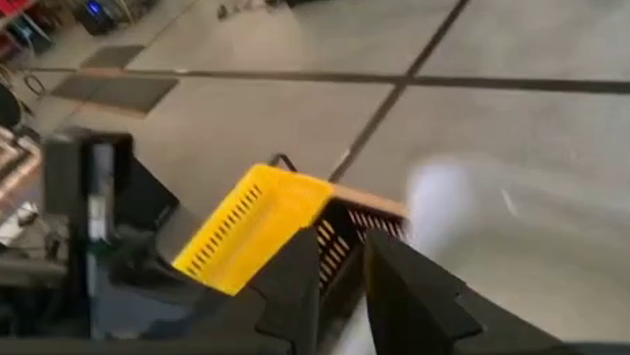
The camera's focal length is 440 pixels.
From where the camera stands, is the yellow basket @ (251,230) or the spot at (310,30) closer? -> yellow basket @ (251,230)
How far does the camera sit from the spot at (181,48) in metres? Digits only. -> 3.45
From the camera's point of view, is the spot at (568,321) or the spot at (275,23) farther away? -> spot at (275,23)
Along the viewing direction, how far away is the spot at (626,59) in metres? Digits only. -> 1.51
